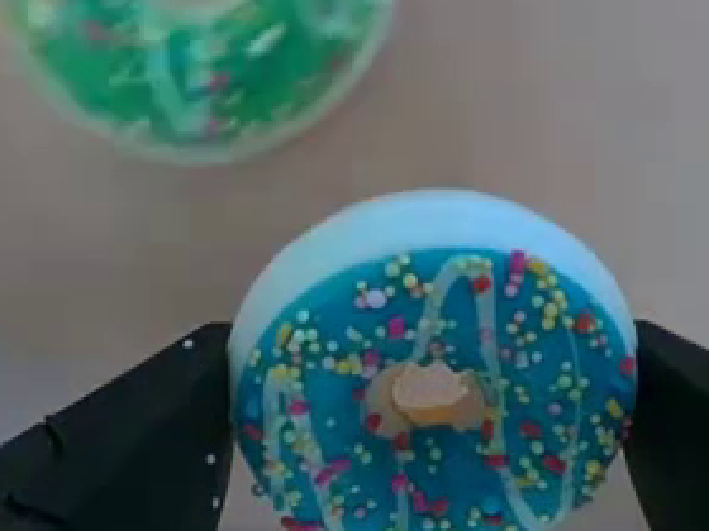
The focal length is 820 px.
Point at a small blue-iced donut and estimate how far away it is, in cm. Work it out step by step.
Location: (434, 342)
Opposite edges: (234, 376), (634, 376)
Size in the image = 634 - 234 = 400 px
Physical size ≈ 4.4 cm
Depth = focal length × physical size / size in the image = 820 × 4.4 / 400 = 9.0 cm
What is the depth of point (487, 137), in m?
0.119
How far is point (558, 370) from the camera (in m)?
0.088
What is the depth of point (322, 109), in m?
0.105
